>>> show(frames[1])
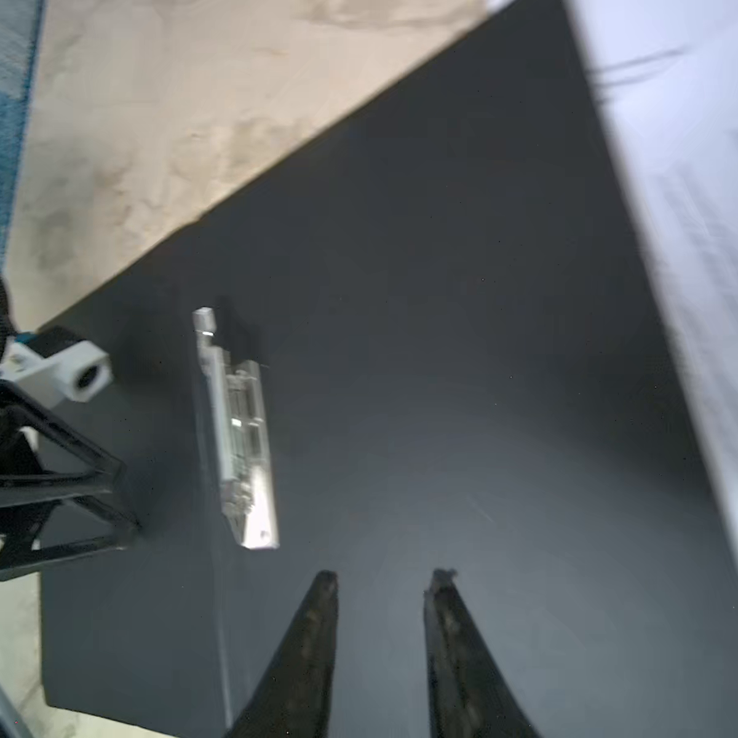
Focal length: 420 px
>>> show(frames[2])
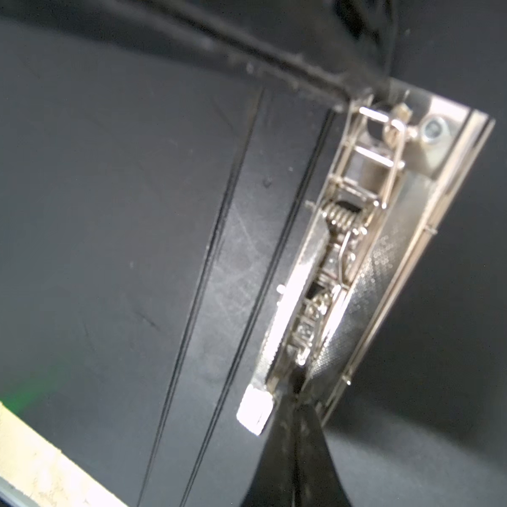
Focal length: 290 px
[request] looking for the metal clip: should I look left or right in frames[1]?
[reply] left
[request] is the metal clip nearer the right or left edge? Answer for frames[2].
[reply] right
